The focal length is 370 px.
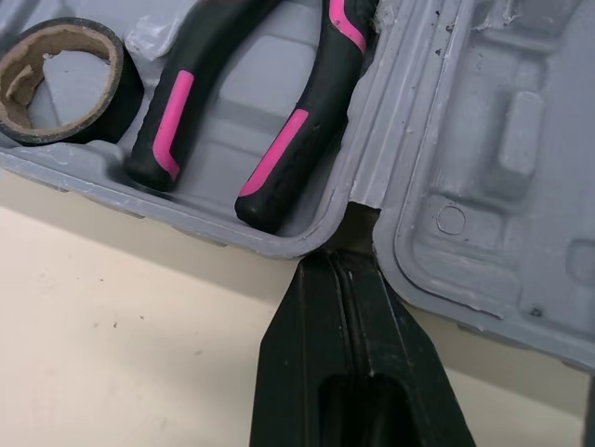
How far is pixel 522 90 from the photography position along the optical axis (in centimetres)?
10.7

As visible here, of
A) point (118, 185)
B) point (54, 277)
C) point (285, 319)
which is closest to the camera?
point (285, 319)

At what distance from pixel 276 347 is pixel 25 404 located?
8.7 centimetres

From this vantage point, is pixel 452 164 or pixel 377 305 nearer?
pixel 377 305

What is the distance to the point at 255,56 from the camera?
0.360 ft

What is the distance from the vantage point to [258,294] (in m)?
0.102

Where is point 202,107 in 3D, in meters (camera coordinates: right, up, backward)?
(-0.028, 0.032, -0.103)

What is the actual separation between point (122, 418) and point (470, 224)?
10.6 centimetres

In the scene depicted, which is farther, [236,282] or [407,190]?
[236,282]

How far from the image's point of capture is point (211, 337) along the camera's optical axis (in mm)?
101

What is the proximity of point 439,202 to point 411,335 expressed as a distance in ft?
0.148

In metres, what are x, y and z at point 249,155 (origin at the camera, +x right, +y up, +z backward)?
(-0.015, 0.019, -0.104)

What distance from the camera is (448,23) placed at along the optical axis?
90 mm

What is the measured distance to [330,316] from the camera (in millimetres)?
66

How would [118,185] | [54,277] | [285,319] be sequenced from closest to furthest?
[285,319] < [118,185] < [54,277]

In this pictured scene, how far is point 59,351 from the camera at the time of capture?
0.339 feet

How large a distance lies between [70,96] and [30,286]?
0.058 metres

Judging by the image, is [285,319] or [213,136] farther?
[213,136]

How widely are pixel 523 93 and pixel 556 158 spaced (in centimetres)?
2.0

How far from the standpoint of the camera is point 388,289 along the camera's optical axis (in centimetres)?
7.6

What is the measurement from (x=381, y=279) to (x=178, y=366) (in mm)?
62

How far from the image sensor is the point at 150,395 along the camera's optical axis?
0.323ft

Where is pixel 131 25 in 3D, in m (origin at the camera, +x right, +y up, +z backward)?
(-0.048, 0.056, -0.102)
